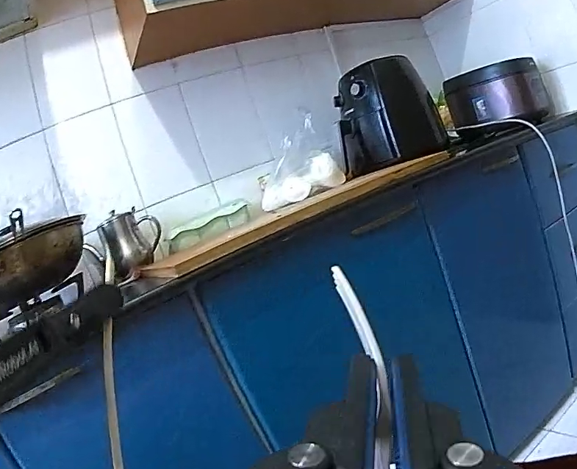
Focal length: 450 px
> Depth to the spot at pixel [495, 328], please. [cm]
Roughly 94.1 centimetres from the viewpoint.
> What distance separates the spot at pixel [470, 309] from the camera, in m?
Roughly 0.908 metres.
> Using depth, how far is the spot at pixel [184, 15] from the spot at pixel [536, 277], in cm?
It comes to 108.4 centimetres.
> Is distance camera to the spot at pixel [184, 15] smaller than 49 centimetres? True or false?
False
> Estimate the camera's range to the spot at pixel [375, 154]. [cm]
The depth is 111.2 centimetres.
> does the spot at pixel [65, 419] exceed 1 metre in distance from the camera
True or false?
False
